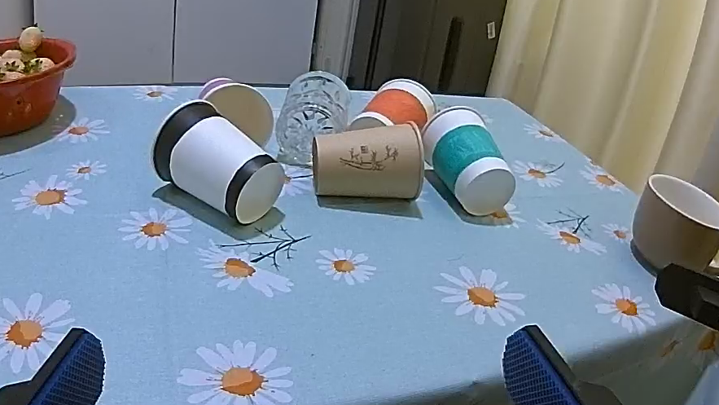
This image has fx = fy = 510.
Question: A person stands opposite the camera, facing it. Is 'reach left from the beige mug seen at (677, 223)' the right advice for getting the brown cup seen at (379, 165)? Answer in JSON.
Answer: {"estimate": "no"}

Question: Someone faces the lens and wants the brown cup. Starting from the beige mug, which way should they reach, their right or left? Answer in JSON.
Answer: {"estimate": "right"}

